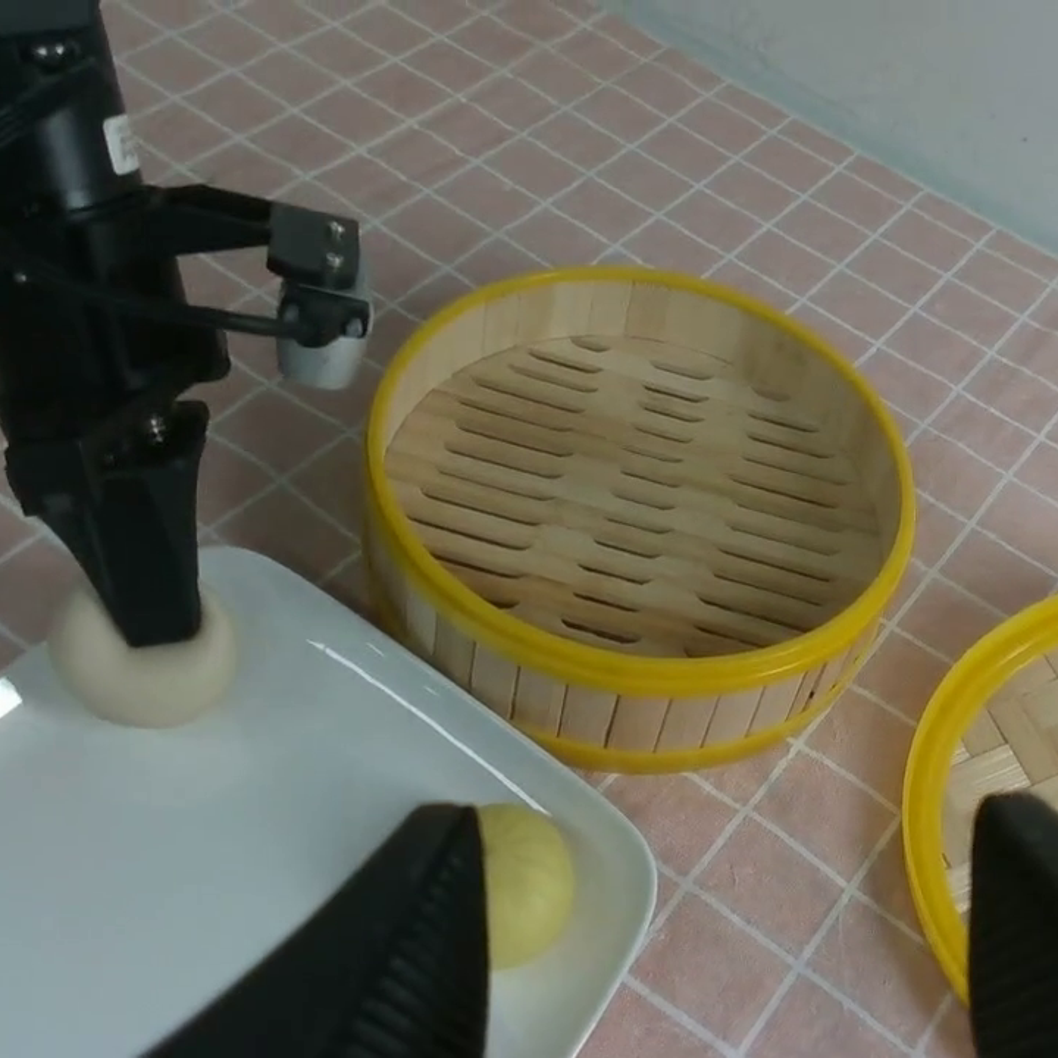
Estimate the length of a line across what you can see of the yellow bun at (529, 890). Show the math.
Actual size ≈ 4.9 cm
Opposite edges: (522, 806), (535, 957)
Apparent size = sqrt((535 - 522)^2 + (957 - 806)^2) = 152 px
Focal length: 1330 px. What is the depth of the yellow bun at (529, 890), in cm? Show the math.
Distance from the camera = focal length * actual size / apparent size = 1330 * 4.9 / 152 = 42.9 cm
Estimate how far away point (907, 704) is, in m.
0.557
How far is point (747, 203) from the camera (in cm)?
76.0
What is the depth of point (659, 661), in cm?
47.0
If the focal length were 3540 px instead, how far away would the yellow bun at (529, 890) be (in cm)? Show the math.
Distance from the camera = focal length * actual size / apparent size = 3540 * 4.9 / 152 = 114.1 cm
